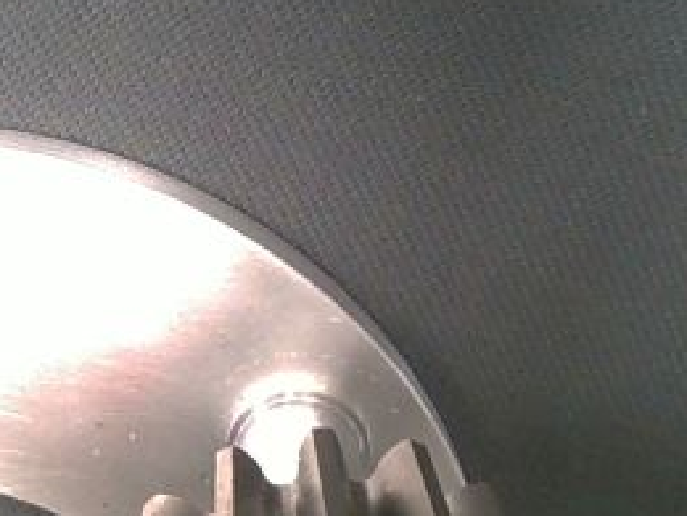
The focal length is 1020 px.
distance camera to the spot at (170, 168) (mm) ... 115
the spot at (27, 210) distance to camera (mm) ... 109
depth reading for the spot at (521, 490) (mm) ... 131
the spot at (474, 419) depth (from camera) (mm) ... 127
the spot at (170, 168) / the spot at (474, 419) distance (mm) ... 48
